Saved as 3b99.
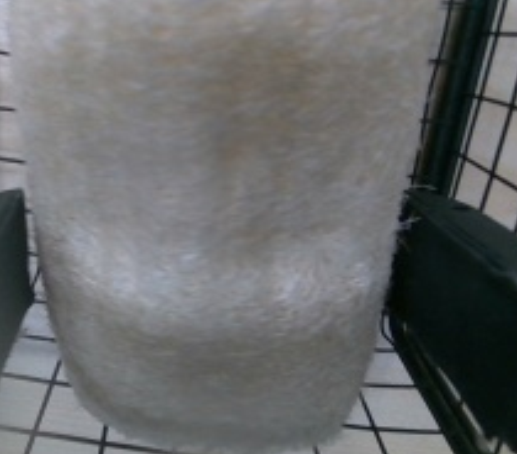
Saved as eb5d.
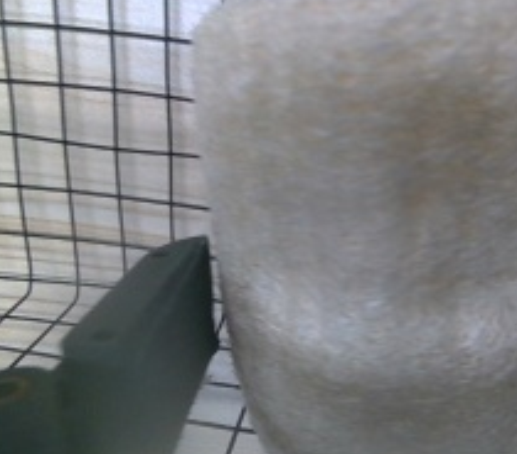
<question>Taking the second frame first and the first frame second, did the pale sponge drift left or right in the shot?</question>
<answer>Left.</answer>
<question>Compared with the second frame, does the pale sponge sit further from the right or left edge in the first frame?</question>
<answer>Right.</answer>
